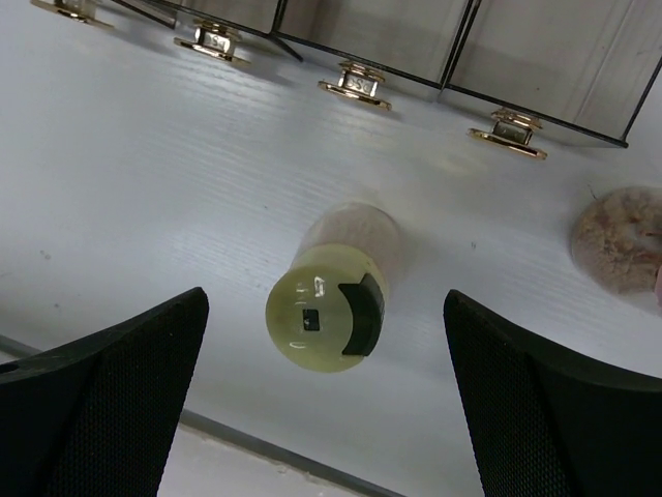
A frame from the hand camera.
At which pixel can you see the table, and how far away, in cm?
(155, 186), 27.3 centimetres
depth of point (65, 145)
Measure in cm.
Around 27.6 centimetres.
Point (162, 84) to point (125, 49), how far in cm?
3.2 centimetres or so.
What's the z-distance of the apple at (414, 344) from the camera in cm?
The camera can't see the apple from here.
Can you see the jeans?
nope
